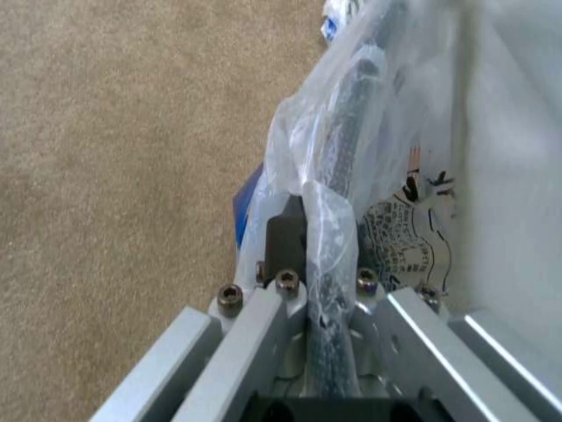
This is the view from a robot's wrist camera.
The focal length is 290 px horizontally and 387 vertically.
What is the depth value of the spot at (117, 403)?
0.060 m.
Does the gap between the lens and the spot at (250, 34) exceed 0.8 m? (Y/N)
N.
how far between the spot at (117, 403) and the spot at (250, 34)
0.565 m.
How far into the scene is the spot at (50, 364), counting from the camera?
0.303 m.
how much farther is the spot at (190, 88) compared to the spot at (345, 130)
0.364 m.
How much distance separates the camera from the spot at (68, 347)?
0.312 m.
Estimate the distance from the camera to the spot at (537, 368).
0.066 m.
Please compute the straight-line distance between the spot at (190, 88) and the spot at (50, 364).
0.343 m.
